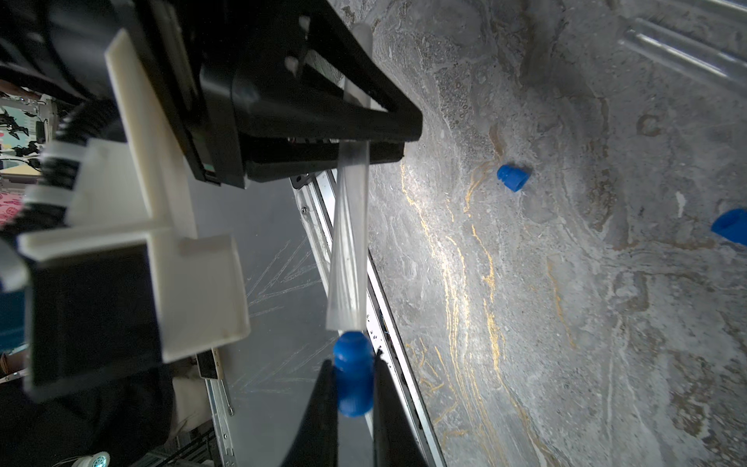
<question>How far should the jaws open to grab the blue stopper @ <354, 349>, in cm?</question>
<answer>1.2</answer>
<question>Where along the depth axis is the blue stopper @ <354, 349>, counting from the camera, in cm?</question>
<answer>8.7</answer>
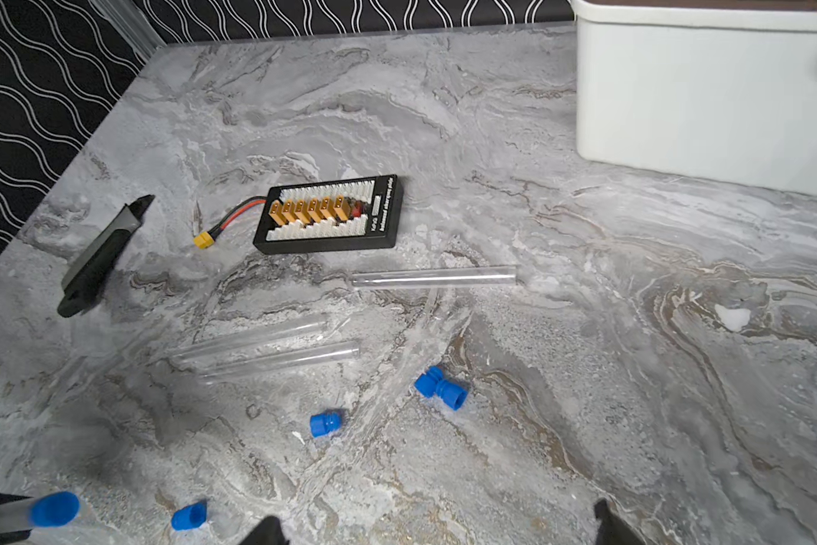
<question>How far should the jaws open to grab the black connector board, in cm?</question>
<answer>7.0</answer>
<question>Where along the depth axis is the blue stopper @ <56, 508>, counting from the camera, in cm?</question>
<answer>20.2</answer>
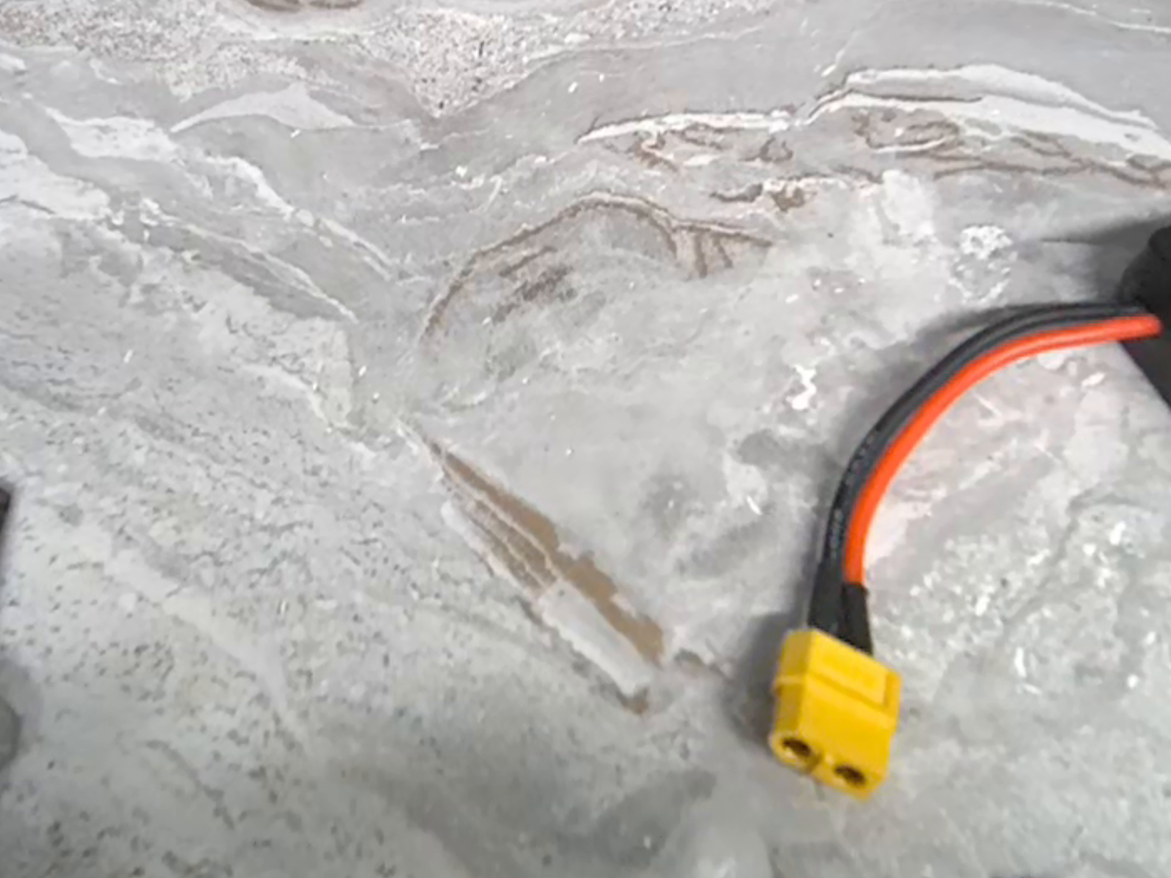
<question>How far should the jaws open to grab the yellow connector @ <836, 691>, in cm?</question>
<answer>1.6</answer>
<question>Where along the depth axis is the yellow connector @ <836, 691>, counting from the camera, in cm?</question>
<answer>14.7</answer>
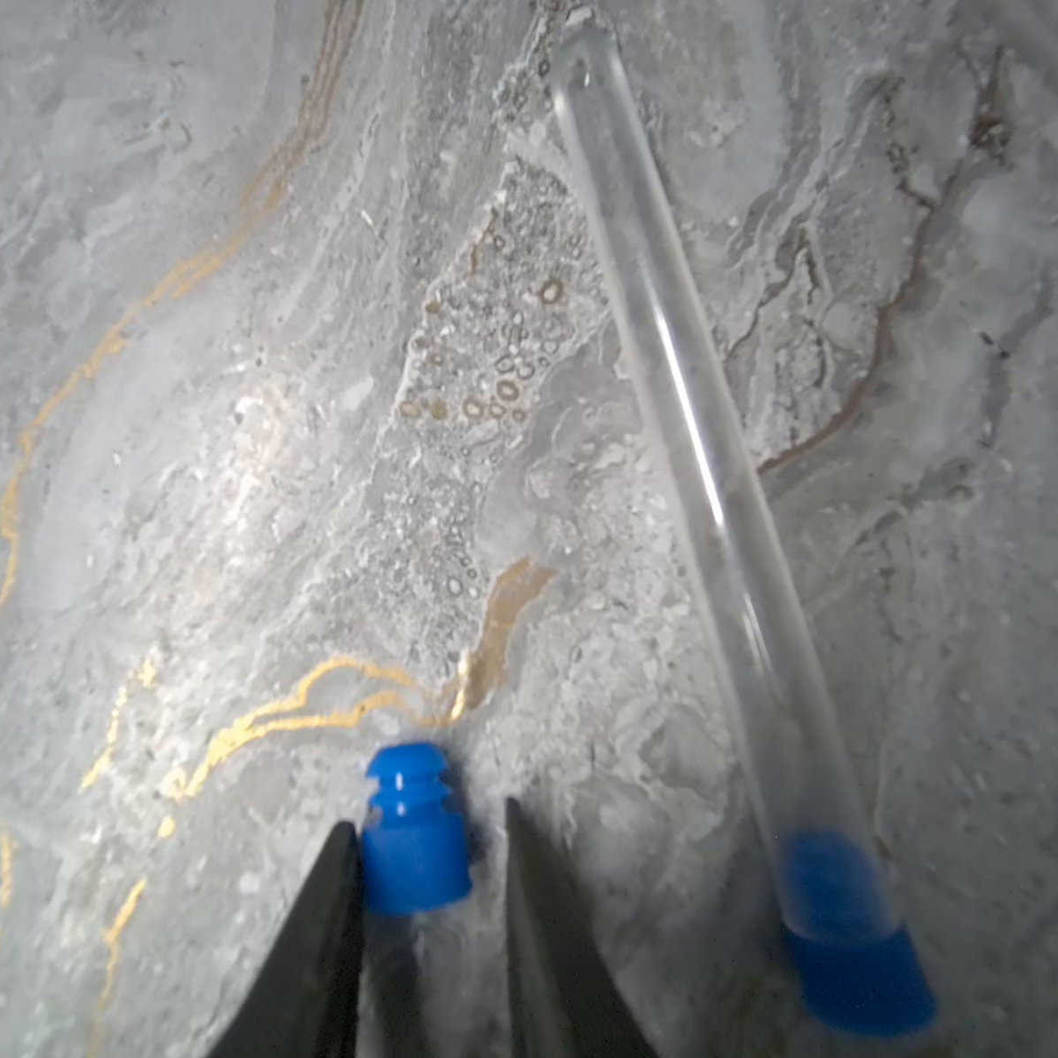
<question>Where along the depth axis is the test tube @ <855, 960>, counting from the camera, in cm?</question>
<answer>8.3</answer>
